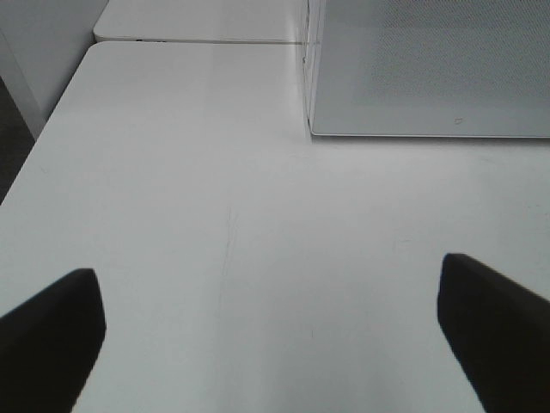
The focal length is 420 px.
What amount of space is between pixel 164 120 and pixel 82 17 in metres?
0.286

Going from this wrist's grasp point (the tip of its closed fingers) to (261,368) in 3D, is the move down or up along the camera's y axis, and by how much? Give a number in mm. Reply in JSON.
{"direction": "down", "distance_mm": 120}

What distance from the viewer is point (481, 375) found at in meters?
0.103

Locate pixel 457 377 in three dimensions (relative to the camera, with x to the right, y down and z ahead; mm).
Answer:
(152, 156, 354)

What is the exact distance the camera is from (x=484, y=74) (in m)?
0.475

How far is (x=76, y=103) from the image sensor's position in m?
0.612

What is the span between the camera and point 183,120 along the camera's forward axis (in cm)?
58.5

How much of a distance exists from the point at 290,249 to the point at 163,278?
0.428 ft

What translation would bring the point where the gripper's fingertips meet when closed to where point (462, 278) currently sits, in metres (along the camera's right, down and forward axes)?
(0.048, -0.009, -0.013)

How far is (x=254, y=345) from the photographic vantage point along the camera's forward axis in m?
0.372

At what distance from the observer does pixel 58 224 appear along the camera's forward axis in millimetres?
465

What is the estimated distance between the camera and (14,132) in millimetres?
667

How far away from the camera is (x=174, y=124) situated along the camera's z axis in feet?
1.900

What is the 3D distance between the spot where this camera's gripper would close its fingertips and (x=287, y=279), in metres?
0.302

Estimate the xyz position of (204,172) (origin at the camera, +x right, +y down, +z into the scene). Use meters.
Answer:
(-0.085, -0.019, 0.517)

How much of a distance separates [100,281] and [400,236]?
307mm

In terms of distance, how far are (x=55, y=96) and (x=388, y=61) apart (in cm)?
48.3

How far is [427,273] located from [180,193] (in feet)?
0.922

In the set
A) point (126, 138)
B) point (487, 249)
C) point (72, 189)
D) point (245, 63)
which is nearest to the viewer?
point (487, 249)

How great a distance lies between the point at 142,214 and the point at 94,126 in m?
0.182

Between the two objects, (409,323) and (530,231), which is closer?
(409,323)

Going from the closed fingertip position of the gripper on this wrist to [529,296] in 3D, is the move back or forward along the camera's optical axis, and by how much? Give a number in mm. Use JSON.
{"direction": "back", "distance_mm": 30}

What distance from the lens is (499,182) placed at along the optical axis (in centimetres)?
50.2

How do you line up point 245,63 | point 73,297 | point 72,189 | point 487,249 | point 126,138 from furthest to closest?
point 245,63
point 126,138
point 72,189
point 487,249
point 73,297

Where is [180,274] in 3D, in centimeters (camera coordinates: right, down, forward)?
(-9.2, 8.6, 42.0)

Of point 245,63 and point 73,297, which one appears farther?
point 245,63

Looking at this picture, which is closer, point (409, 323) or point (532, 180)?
point (409, 323)
